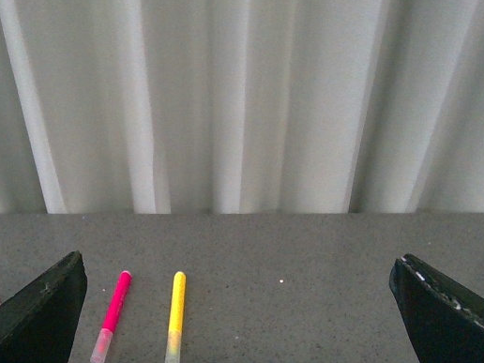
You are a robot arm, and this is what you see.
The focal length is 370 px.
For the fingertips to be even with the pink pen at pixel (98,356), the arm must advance 17.4 cm.
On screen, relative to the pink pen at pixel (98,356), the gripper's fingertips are higher.
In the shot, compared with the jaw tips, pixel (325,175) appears higher.
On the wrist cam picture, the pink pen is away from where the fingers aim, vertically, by 29.3 cm down.
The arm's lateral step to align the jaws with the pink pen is 11.9 cm to the left.
